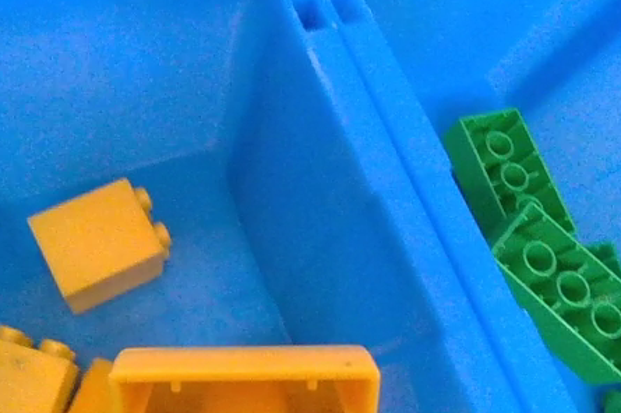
Prompt: Rotate this image 180 degrees: would the yellow brick @ x=101, y=244 then appear lower than the green lego @ x=593, y=323?
Response: Yes

Prompt: In image terms, which way, right or left, should the gripper shift to go from the yellow brick @ x=101, y=244 over to the green lego @ x=593, y=323?
Response: Right

Prompt: Suppose the frame gets spun around a half turn. Would the green lego @ x=593, y=323 then be to the left or right of the yellow brick @ x=101, y=244?
Response: Left

